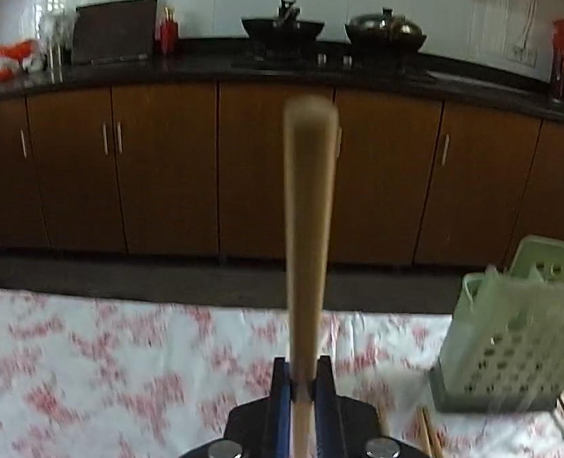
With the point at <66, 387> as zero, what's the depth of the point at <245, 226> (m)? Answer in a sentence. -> Seen from the camera, the point at <245, 226> lies further off than the point at <66, 387> by about 1.22 m.
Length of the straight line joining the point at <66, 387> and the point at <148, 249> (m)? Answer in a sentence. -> The real-world distance between the point at <66, 387> and the point at <148, 249> is approximately 1.32 m.
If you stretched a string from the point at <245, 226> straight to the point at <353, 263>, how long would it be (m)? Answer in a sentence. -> The point at <245, 226> and the point at <353, 263> sit about 0.45 m from each other.
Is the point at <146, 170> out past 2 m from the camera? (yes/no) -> No
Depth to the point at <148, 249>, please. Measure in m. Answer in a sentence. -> The distance between the lens and the point at <148, 249> is 1.58 m.
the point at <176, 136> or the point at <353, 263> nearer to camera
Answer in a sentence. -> The nearer to the camera, of the point at <176, 136> and the point at <353, 263>, is the point at <176, 136>.
